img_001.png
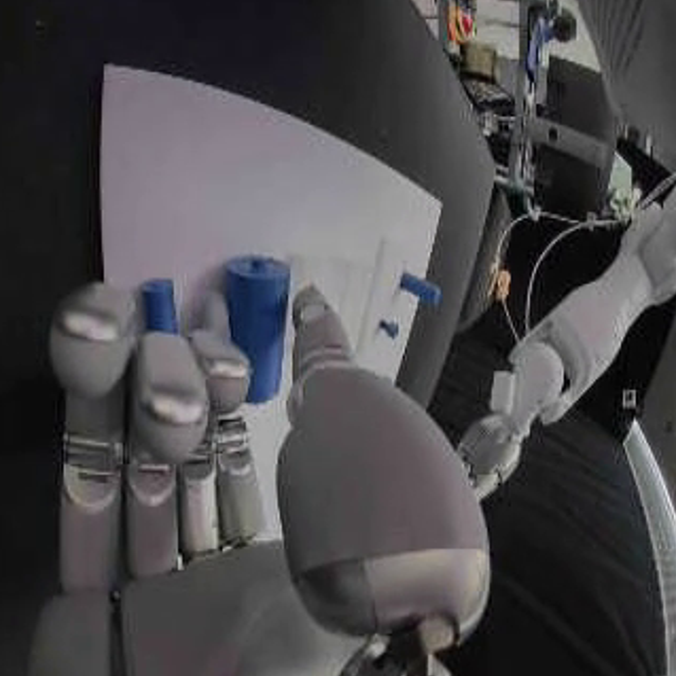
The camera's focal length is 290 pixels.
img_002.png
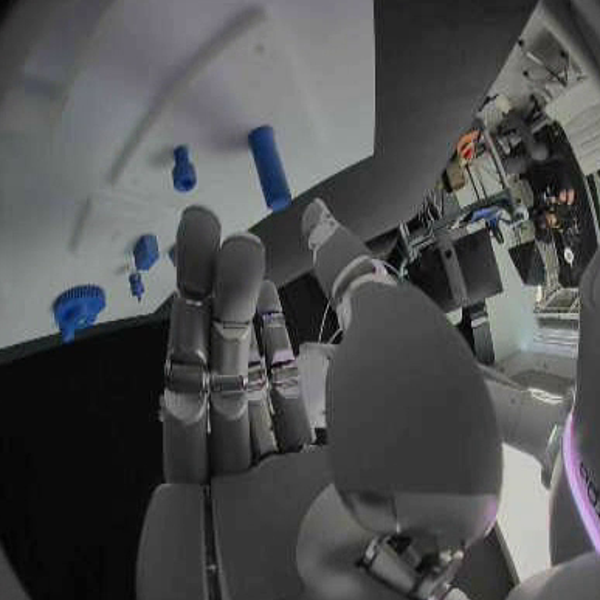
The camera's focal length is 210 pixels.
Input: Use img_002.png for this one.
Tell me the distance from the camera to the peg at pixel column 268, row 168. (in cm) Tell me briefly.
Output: I'd estimate 11.0 centimeters.
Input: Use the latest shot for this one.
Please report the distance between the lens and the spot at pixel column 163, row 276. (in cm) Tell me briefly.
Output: Looks like 22.8 centimeters.
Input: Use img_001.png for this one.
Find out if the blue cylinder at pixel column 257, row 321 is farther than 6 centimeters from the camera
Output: Yes
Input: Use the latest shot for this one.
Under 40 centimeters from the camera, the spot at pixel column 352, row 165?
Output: Yes
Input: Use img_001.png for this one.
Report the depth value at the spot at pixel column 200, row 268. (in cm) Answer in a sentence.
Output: The camera is 12.1 centimeters from the spot at pixel column 200, row 268.
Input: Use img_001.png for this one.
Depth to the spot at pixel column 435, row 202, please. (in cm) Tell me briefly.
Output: Looks like 33.8 centimeters.
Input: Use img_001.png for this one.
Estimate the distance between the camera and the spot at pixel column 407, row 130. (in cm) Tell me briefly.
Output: 24.3 centimeters or so.
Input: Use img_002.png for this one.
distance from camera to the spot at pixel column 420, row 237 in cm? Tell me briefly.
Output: 97.8 centimeters, roughly.
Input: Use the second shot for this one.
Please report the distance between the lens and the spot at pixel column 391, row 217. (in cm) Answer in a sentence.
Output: The camera is 44.5 centimeters from the spot at pixel column 391, row 217.
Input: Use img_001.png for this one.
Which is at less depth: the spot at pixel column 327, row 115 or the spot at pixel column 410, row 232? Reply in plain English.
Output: The spot at pixel column 327, row 115, by the look of it.
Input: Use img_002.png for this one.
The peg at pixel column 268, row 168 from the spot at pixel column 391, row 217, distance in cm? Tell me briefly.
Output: Just about 41.6 centimeters.
